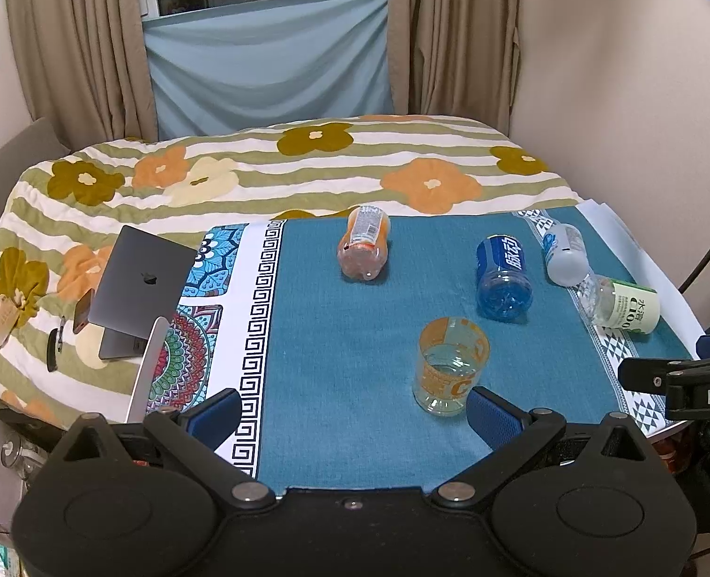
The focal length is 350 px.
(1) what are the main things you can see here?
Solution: bed, laptop, table, bottles, glass, curtains, gripper
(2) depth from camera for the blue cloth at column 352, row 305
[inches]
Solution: 16.2
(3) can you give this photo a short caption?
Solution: robot gripper over a bedside table
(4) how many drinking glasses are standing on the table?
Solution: there's one glass on the table.
